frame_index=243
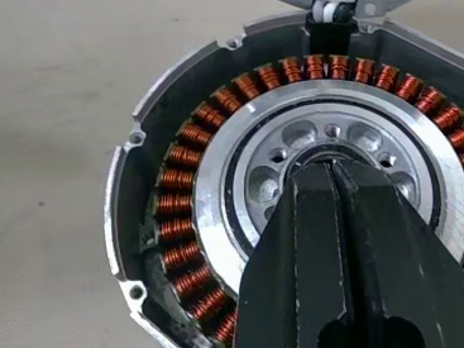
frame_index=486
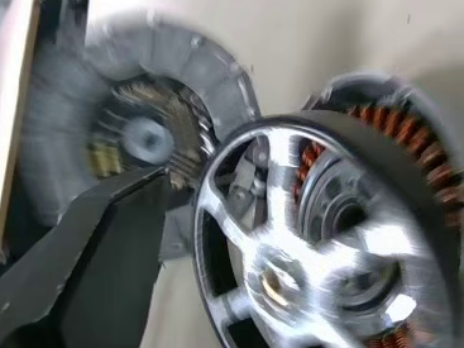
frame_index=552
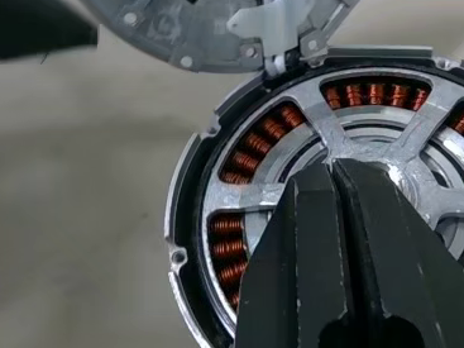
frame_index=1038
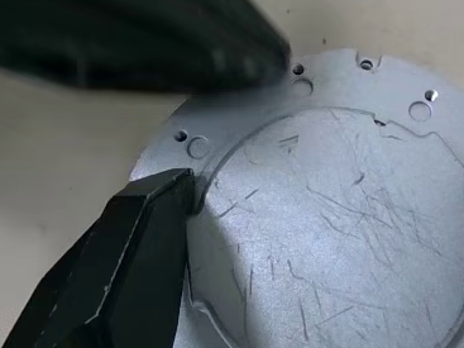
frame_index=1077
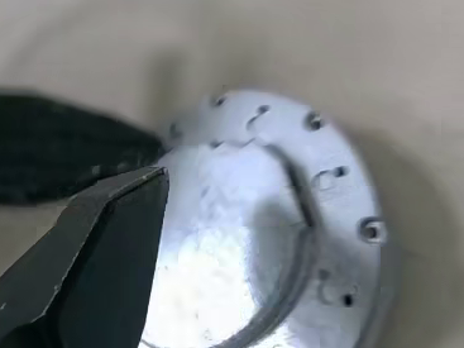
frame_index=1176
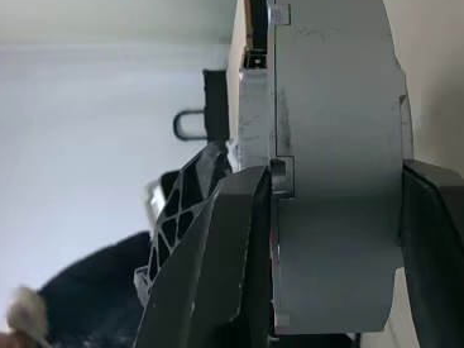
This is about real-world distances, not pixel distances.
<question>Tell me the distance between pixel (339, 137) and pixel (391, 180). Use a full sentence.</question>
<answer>Pixel (391, 180) lies at a distance from pixel (339, 137) of about 1.3 centimetres.</answer>
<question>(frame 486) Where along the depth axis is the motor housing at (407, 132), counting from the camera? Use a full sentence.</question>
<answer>From where the picture was taken, the motor housing at (407, 132) is about 11.9 centimetres away.</answer>
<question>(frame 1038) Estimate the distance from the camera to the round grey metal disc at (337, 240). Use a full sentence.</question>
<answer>The distance from the camera to the round grey metal disc at (337, 240) is 9.8 centimetres.</answer>
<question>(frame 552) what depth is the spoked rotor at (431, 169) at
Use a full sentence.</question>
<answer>Relative to the camera, the spoked rotor at (431, 169) sits at a depth of 11.1 centimetres.</answer>
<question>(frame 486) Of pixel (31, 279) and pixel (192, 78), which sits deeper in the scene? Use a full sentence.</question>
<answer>Seen from the camera, of pixel (31, 279) and pixel (192, 78) the further one is pixel (192, 78).</answer>
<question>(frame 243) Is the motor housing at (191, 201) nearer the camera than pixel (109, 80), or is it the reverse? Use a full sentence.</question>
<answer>Of the motor housing at (191, 201) and pixel (109, 80), the one in front from the camera's view is the motor housing at (191, 201).</answer>
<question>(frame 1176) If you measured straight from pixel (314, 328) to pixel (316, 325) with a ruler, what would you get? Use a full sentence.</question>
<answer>The Euclidean distance from pixel (314, 328) to pixel (316, 325) measures 0.1 centimetres.</answer>
